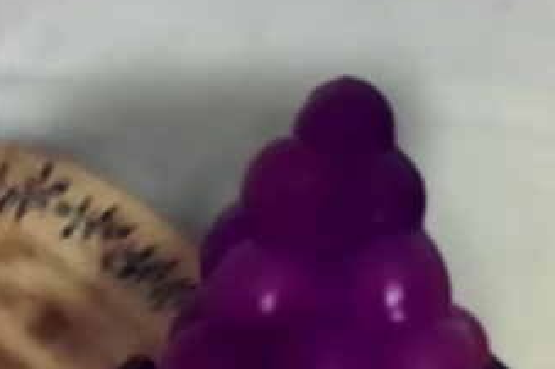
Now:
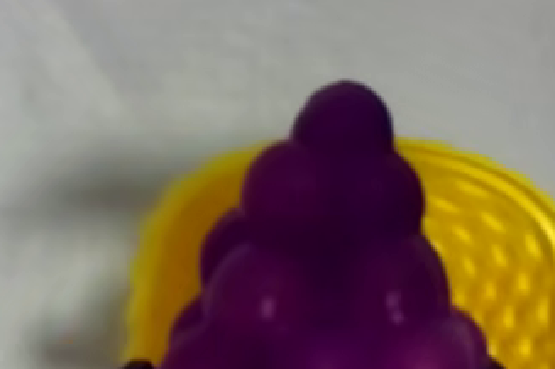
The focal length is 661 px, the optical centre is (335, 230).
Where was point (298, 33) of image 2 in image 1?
out of view
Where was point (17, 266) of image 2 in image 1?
[495, 192]
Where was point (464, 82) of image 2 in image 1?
out of view
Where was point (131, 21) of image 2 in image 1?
out of view
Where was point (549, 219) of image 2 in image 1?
out of view
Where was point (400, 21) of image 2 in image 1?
out of view
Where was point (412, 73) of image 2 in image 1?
out of view
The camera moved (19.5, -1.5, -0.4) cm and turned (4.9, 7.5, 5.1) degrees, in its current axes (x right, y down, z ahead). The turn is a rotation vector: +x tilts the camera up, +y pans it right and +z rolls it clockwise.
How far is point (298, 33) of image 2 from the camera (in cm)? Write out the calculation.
Same point in image 1: out of view, so can't triangulate
Estimated depth ≈ 35.9 cm
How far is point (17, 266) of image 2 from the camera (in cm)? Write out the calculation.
Same point in image 1: (495, 192)
Lens distortion: too large to triangulate
Estimated depth ≈ 30.7 cm
